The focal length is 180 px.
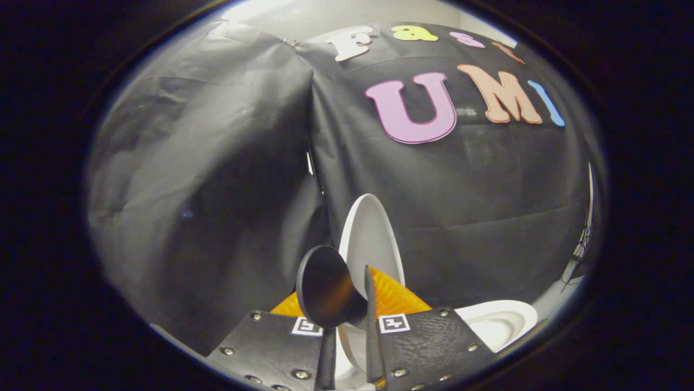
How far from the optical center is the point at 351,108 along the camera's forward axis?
626 millimetres

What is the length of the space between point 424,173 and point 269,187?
479 mm

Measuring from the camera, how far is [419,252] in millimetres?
598

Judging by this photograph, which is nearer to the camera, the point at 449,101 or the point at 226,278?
the point at 226,278

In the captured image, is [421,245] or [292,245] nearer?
[292,245]

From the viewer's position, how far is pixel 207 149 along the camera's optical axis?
0.738 feet

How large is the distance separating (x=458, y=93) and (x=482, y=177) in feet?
1.203

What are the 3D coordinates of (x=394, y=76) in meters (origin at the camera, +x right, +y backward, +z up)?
(0.172, -0.520, 0.573)

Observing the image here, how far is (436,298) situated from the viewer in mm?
584

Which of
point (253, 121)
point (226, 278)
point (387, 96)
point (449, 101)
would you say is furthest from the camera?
point (387, 96)

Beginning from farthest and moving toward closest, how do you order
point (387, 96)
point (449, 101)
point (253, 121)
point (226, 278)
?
point (387, 96)
point (449, 101)
point (253, 121)
point (226, 278)

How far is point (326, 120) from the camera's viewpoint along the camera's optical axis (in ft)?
1.842

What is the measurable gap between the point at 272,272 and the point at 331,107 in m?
0.688

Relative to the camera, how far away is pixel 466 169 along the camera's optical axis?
49.8 cm

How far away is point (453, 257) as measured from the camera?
21.50 inches

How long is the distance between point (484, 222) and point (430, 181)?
0.862 feet

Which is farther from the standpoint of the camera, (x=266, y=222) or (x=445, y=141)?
(x=445, y=141)

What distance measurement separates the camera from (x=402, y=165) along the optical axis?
1.932 feet

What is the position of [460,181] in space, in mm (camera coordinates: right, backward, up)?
(367, -512, 80)

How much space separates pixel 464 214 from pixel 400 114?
1.518ft

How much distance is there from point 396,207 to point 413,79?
58.6 cm

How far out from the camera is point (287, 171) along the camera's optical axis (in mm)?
426

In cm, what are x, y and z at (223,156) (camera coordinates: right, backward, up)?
(-23.5, -25.4, 9.7)
